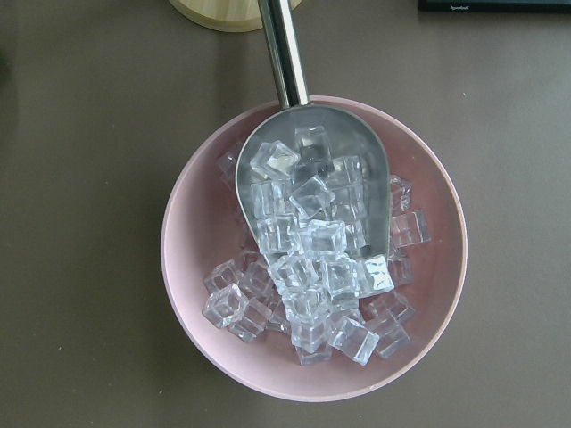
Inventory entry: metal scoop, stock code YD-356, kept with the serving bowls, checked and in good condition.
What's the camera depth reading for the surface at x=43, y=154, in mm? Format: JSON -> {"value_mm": 367}
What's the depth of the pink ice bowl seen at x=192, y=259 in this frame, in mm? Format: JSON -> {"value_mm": 302}
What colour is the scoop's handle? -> Shiny silver
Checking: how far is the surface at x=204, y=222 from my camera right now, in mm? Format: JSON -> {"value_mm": 317}
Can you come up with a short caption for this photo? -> A metal scoop full of clear cubes rests in a pink bowl.
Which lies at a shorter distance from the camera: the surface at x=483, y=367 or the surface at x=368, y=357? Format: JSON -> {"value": "surface at x=368, y=357"}
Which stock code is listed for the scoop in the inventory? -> YD-356
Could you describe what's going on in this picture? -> A metal scoop rests in a round pink bowl, loaded with clear cubes that look like ice. More cubes lie loose in the bowl beneath it. The bowl sits on a plain brownish-grey surface, with a light wooden object and a dark object partly visible at the top edge.
